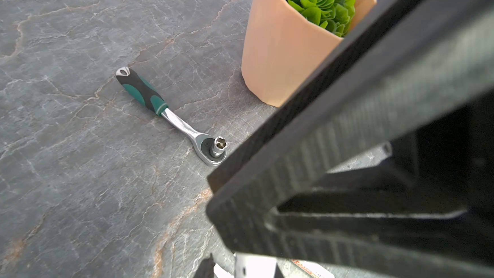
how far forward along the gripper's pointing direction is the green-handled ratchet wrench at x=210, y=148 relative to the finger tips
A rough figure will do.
about 0.14 metres
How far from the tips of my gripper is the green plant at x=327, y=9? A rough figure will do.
about 0.23 metres
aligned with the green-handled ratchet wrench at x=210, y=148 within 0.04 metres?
yes
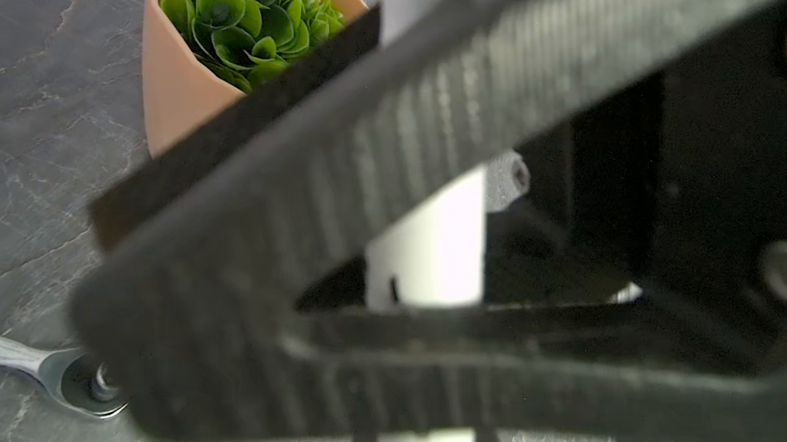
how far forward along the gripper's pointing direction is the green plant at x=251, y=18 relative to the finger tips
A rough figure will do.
about 0.17 metres
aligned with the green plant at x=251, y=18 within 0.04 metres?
no
